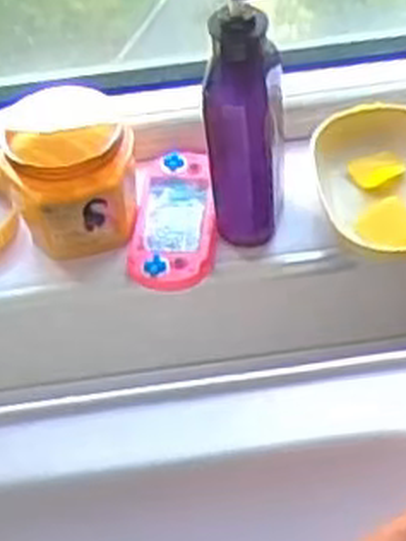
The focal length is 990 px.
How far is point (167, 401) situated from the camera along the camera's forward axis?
0.541 m

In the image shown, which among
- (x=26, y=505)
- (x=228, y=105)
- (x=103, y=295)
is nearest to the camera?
(x=26, y=505)

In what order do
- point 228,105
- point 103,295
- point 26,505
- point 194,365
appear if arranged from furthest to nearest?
point 194,365, point 103,295, point 228,105, point 26,505

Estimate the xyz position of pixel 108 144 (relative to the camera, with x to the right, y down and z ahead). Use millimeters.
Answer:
(-67, -89, 713)

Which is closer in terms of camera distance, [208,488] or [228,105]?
[208,488]

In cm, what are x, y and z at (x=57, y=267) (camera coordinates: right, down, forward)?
(-11.2, -0.2, 76.4)

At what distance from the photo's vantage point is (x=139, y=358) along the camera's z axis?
83.4 cm

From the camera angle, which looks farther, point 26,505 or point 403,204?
point 403,204

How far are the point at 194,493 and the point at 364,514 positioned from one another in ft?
0.313

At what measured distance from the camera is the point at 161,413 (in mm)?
536

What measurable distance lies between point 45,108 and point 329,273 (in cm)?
25.9

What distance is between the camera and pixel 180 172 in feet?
2.685

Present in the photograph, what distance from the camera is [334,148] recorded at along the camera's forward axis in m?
0.796

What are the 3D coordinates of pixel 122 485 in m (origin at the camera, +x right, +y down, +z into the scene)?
(-0.043, 0.115, 0.525)

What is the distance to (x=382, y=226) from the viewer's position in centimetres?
75.1

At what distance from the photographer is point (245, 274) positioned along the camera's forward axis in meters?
0.761

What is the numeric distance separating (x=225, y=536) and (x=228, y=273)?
0.265m

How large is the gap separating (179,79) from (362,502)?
0.439m

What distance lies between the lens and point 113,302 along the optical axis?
2.540 feet

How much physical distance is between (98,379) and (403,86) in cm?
35.4

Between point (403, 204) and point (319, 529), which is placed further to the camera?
point (403, 204)

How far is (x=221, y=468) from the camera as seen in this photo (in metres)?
0.526

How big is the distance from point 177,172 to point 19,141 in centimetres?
15.5
